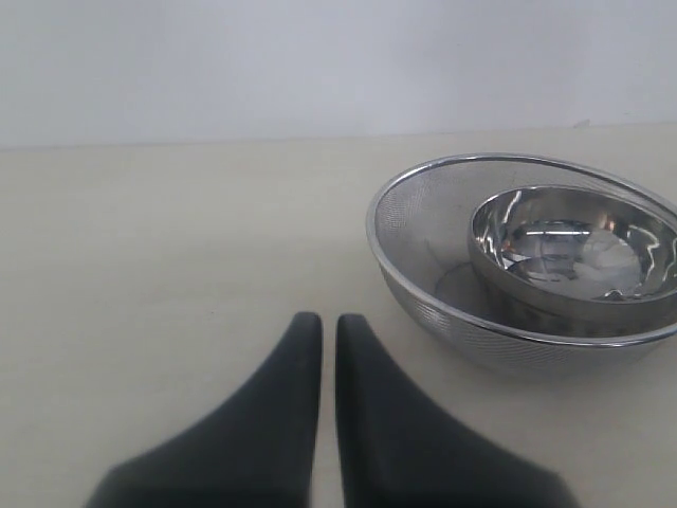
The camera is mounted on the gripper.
> From where this photo was taken, how far away is point (113, 404)? Measure in cm.
34.1 cm
> distance from point (626, 52) to point (457, 459)? Measure in cm.
71.6 cm
> Is point (236, 86) more than 90 cm from where the picture was taken? True or false?
false
> Estimate the distance from the camera to point (47, 191). Measure in cm.
59.8 cm
> If you measured from the camera, would point (674, 351) or point (626, 52) be closer?
point (674, 351)
> What depth would a depth sensor at the camera report for point (457, 459)? Measure in cm.
6.1 cm
> Tell me the distance from the viewpoint to point (509, 283). Measure in cm.
33.3 cm
> I want to know how far point (509, 283) is from point (47, 191). Measure in cm.
51.8 cm
